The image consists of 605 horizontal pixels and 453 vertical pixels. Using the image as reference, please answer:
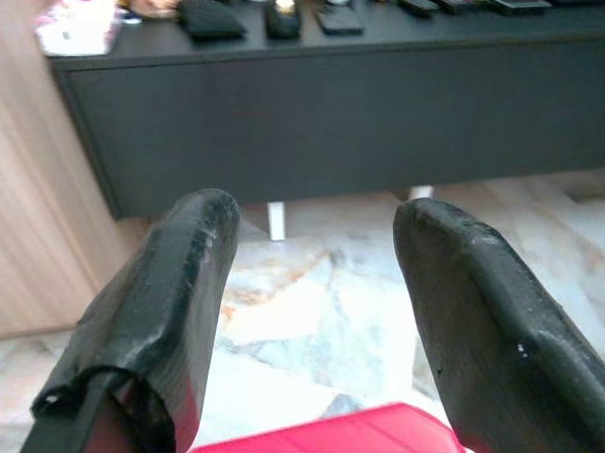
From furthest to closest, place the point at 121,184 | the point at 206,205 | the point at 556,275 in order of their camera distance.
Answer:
the point at 556,275 → the point at 121,184 → the point at 206,205

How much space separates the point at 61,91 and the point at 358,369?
753mm

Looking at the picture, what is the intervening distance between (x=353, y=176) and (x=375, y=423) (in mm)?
615

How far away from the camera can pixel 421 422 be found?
1.134 ft

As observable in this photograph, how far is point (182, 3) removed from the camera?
759 millimetres

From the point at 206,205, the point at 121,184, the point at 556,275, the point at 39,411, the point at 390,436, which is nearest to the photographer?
the point at 39,411

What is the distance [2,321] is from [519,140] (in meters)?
1.13

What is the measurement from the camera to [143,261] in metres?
0.06

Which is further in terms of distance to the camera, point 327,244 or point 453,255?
point 327,244

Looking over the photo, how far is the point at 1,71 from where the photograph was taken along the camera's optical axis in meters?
0.52

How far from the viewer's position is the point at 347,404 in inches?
31.31

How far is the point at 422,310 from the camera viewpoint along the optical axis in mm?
88

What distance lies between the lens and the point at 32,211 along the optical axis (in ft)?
2.01

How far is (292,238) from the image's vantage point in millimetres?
1120

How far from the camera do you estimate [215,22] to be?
0.72 meters

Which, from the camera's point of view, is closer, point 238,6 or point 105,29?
point 105,29

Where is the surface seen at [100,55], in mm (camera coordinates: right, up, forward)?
(-323, 273, 641)

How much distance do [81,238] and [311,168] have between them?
45.4 centimetres

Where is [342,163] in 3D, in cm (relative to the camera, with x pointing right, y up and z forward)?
(8.4, 13.5, 86.5)

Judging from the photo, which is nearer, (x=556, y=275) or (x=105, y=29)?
(x=105, y=29)

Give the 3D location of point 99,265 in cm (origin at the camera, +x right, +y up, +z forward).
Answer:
(-38.1, -7.2, 75.5)

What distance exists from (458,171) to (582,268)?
0.44 meters

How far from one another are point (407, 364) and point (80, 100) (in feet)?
2.62
